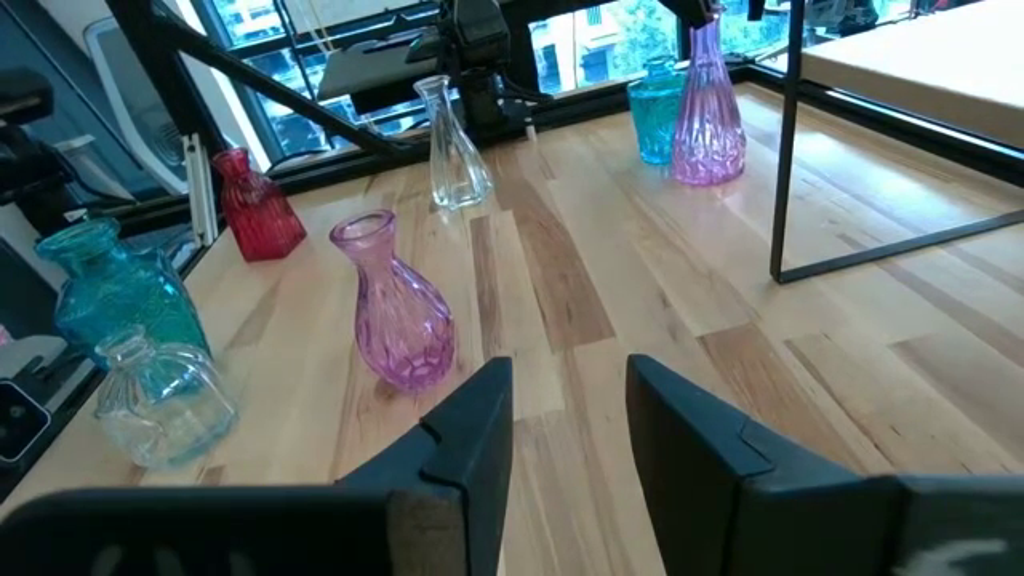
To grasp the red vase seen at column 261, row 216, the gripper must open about 61 mm.
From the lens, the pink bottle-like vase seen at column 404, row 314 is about 305 mm away.
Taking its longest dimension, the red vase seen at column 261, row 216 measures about 117 mm.
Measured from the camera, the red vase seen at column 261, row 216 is 539 mm away.
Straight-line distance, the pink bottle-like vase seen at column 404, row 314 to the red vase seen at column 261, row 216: 323 mm.
